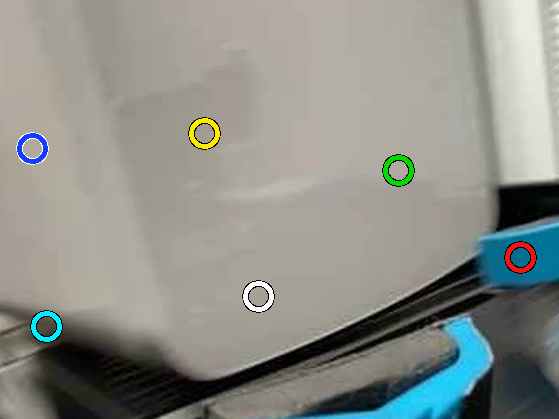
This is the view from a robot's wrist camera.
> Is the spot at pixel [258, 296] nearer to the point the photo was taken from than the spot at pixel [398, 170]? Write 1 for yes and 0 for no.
1
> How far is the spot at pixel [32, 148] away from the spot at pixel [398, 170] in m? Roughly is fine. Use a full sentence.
The real-world distance between the spot at pixel [32, 148] and the spot at pixel [398, 170] is approximately 0.19 meters.
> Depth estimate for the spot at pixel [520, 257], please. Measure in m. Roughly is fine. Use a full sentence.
From where the picture was taken, the spot at pixel [520, 257] is about 0.34 meters away.
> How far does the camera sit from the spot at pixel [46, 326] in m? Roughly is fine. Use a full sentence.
Looking through the camera, the spot at pixel [46, 326] is about 0.43 meters away.
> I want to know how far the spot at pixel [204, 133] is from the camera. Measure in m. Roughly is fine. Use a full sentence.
The spot at pixel [204, 133] lies at roughly 0.33 meters from the camera.
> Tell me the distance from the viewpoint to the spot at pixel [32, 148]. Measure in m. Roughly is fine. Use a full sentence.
From where the picture was taken, the spot at pixel [32, 148] is about 0.35 meters away.
